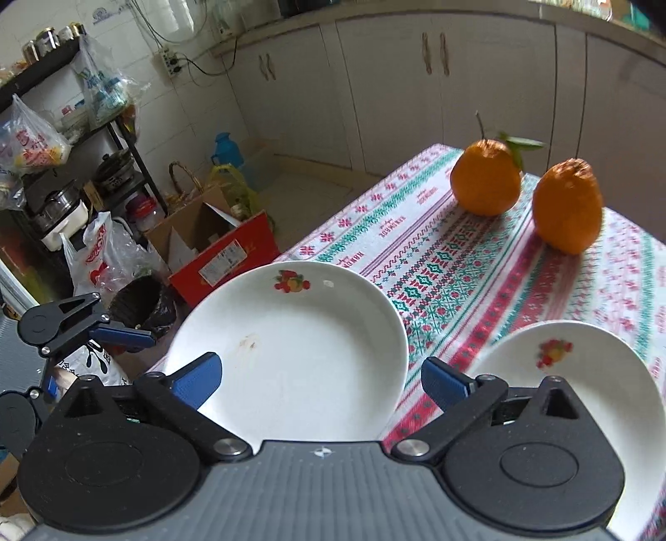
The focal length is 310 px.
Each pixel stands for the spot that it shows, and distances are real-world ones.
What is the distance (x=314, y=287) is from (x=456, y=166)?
0.639 ft

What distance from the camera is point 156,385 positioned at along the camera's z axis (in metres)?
0.083

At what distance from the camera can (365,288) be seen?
0.225 m

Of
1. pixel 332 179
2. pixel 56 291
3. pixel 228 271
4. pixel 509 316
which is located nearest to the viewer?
pixel 509 316

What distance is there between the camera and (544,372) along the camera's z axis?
0.573 ft

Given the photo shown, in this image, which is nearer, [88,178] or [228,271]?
[228,271]

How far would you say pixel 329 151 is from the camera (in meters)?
1.368

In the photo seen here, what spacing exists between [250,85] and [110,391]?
1705mm

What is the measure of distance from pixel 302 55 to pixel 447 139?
0.686 m

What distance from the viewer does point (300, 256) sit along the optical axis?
315 mm

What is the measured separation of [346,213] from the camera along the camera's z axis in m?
0.352

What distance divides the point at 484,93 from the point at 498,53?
14.4cm

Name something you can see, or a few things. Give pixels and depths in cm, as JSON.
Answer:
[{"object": "red box", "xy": [224, 258], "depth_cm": 77.7}, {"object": "dark bin", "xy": [141, 301], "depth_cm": 90.5}]

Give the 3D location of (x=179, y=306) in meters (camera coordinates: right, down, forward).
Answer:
(-0.421, 0.060, 0.848)

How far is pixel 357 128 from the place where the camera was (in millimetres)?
1149

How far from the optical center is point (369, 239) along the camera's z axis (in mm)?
312

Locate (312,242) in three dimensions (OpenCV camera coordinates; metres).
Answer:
(-0.010, -0.046, 0.329)

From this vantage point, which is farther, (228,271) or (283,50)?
(283,50)
